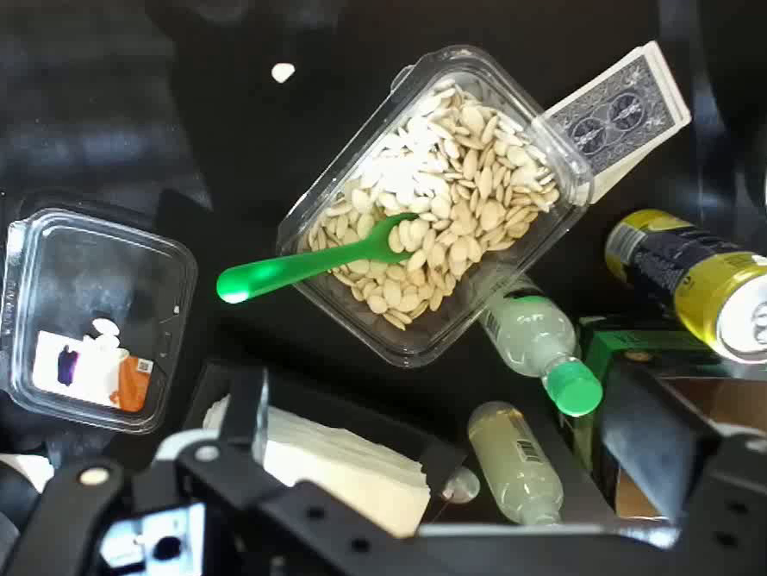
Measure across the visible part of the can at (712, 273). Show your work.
Actual size ≈ 5.5 cm
Edge pixels: (686, 326), (728, 242)
Apparent size = √((728 − 686)² + (326 − 242)²) = 94 px
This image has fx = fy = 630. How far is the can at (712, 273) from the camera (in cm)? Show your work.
Depth = focal length × actual size / apparent size = 630 × 5.5 / 94 = 36.9 cm
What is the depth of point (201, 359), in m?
0.512
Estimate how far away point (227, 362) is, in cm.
47.4
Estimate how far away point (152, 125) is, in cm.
44.0
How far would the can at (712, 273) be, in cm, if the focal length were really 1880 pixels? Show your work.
Depth = focal length × actual size / apparent size = 1880 × 5.5 / 94 = 110.0 cm
